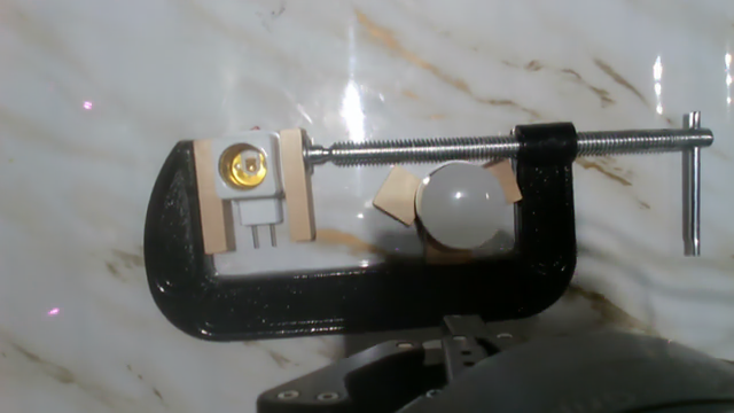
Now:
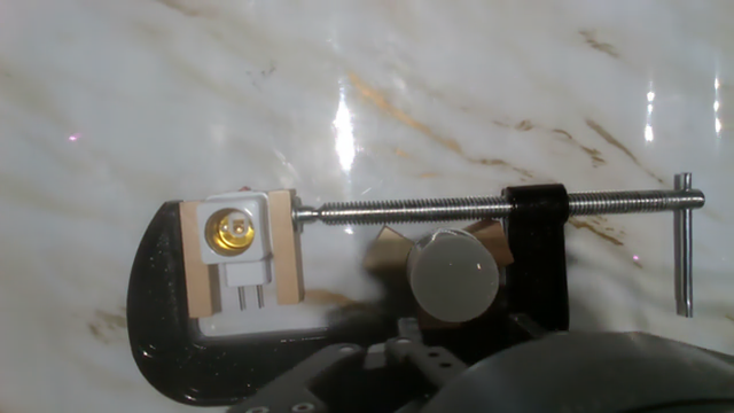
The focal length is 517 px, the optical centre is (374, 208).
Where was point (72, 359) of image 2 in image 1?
[91, 297]
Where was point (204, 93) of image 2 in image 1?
[215, 34]
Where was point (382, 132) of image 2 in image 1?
[391, 73]
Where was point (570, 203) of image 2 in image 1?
[579, 142]
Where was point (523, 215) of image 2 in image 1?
[532, 153]
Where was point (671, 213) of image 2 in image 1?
[679, 152]
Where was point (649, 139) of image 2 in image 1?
[658, 79]
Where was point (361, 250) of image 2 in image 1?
[370, 192]
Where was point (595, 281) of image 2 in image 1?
[602, 221]
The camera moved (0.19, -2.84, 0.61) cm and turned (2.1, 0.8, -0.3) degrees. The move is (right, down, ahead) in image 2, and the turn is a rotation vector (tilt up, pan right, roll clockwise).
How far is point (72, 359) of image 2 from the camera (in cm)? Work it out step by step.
Match in image 1: (91, 297)
Lens distortion: small
Corrected for the turn = (91, 297) rotated by (-2.1, -0.8, 0.3) degrees = (79, 316)
Disparity in y = 316 - 359 = -43 px
Pixels from centre = 316 - 208 = 108 px
Depth = (focal length × move down - pixels from centre × move ahead) / disparity = (517 × (-2.84) - 108 × 0.61) / (-43) = (-1468.28 - 65.88) / (-43) = -1534.16 / (-43) = 35.7 cm
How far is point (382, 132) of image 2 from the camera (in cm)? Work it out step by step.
Match in image 1: (391, 73)
Lens distortion: small
Corrected for the turn = (391, 73) rotated by (-2.1, -0.8, 0.3) degrees = (384, 93)
Disparity in y = 93 - 132 = -39 px
Pixels from centre = 93 - 208 = -115 px
Depth = (focal length × move down - pixels from centre × move ahead) / disparity = (517 × (-2.84) - (-115) × 0.61) / (-39) = (-1468.28 - (-70.15)) / (-39) = -1398.13 / (-39) = 35.8 cm
